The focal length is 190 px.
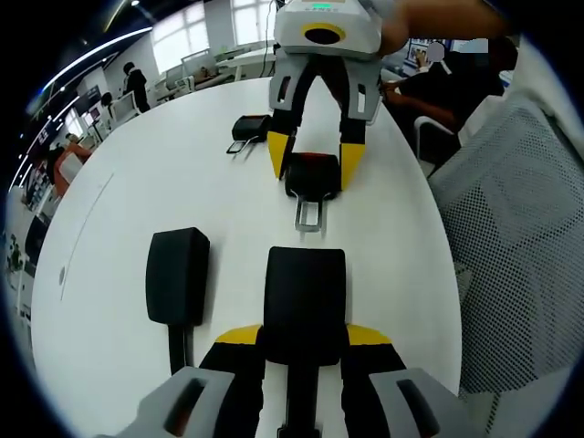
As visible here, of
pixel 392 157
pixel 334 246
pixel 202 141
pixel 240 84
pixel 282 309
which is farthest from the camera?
pixel 240 84

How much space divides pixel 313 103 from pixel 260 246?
0.982ft

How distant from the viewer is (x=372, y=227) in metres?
0.16

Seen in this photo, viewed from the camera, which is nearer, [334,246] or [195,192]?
[334,246]

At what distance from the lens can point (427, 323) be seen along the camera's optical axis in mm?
115

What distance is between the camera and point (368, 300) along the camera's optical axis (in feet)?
0.42

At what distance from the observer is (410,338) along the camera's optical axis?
11.0cm

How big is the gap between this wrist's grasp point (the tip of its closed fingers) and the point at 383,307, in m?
0.06

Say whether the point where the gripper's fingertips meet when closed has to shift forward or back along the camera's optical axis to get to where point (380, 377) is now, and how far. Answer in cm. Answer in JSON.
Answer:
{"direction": "back", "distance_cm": 6.3}

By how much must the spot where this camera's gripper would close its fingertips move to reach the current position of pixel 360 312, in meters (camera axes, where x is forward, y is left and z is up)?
(0.009, -0.040, 0.002)

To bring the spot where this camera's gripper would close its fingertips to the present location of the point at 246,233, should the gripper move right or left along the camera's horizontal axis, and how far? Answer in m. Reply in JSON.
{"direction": "left", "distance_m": 0.049}

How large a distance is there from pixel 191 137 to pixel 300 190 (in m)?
0.24

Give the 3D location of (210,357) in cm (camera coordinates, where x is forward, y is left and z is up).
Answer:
(6.7, 4.1, -5.6)

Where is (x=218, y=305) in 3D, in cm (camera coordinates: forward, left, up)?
(12.8, 6.1, -5.4)

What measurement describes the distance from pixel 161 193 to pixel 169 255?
0.12 meters

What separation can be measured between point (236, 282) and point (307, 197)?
0.09 m

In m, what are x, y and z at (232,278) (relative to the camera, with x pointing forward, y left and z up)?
(0.139, 0.052, -0.035)

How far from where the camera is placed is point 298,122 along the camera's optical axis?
166mm

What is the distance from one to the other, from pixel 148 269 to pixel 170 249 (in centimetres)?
2.6

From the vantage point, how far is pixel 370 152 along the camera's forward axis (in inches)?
8.56

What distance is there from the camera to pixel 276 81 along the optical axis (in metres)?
0.14

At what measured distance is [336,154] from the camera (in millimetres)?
214

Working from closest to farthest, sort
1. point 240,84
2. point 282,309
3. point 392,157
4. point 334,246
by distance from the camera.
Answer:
point 282,309, point 334,246, point 392,157, point 240,84

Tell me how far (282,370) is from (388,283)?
101mm

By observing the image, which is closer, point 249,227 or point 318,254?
point 318,254

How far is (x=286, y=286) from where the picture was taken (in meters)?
0.10
